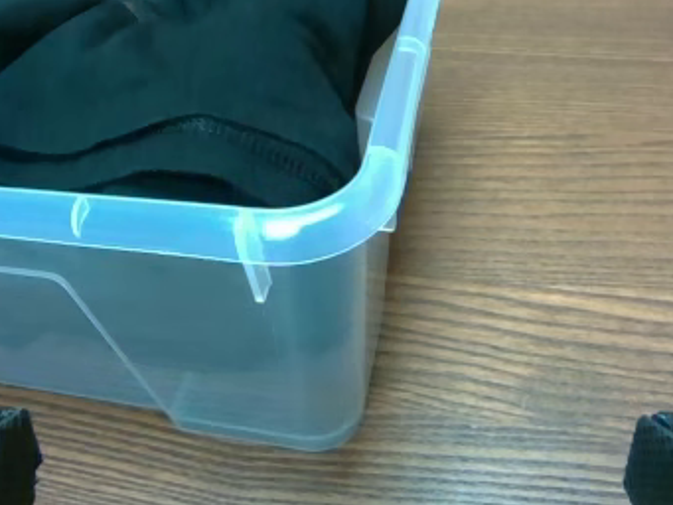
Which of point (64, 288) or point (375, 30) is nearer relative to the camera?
point (64, 288)

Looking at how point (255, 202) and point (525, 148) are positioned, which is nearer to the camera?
point (255, 202)

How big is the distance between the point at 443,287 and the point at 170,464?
0.459 ft

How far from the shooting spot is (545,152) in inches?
14.28

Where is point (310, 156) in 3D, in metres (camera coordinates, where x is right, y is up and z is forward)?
(-0.007, 0.025, 0.168)

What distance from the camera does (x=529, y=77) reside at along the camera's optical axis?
0.417 m

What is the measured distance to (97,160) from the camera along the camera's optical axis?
0.170 metres

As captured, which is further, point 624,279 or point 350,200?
point 624,279

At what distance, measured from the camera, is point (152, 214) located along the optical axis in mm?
147

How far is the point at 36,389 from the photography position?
27.6 cm

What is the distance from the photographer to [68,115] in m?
0.178

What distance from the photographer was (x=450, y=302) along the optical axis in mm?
294

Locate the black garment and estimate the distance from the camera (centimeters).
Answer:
[131, 38], 19.8 centimeters

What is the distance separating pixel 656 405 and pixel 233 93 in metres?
0.199

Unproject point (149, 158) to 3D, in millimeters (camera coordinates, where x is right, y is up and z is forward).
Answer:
(-49, 25, 165)

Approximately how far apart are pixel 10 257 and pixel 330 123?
95 millimetres

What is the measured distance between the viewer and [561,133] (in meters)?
0.373

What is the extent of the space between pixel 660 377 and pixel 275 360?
0.161m
